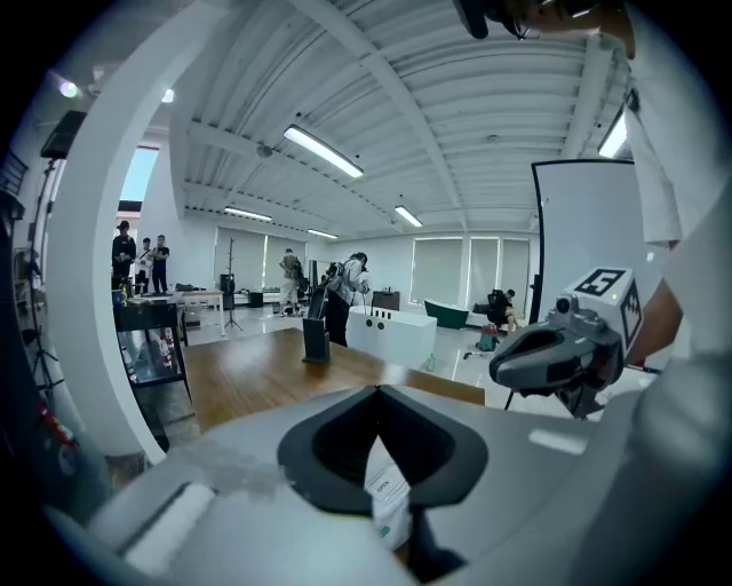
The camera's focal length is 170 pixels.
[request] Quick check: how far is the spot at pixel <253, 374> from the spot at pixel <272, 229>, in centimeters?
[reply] Roughly 519.3 centimeters.
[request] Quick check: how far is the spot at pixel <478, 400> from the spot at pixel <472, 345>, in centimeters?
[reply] Roughly 316.4 centimeters.
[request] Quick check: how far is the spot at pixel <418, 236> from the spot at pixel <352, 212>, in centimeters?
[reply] Roughly 187.0 centimeters.
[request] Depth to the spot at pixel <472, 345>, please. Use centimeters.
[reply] Roughly 301.3 centimeters.
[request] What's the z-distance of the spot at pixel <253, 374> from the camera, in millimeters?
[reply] Roughly 443 millimeters.
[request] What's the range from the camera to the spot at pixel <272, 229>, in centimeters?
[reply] Roughly 443.4 centimeters.
